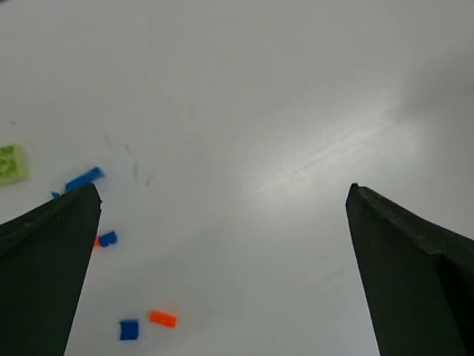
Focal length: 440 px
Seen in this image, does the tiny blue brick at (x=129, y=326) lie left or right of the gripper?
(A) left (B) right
A
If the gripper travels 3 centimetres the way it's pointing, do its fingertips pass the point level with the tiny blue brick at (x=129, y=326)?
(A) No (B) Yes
A
